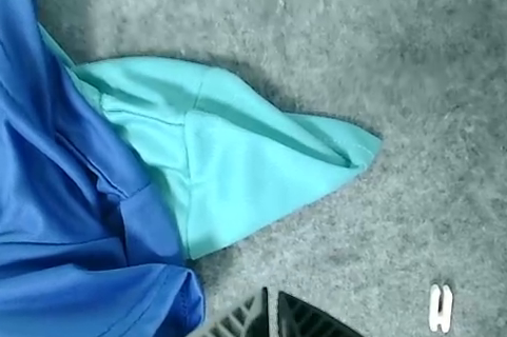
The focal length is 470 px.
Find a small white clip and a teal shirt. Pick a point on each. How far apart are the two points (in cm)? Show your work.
Small white clip: pixel (442, 308), depth ≈ 23.5 cm
Teal shirt: pixel (235, 164), depth ≈ 21.0 cm
Difference in the image plane ≈ 11.9 cm
Depth difference = 23.5 - 21.0 = 2.5 cm
Total distance = √(difference in the image plane² + depth difference²) = √(11.9² + 2.5²) = 12.2 cm
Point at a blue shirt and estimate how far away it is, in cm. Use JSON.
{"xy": [44, 249], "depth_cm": 19.3}
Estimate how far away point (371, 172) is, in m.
0.226
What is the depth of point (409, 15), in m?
0.211
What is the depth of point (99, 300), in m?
0.199
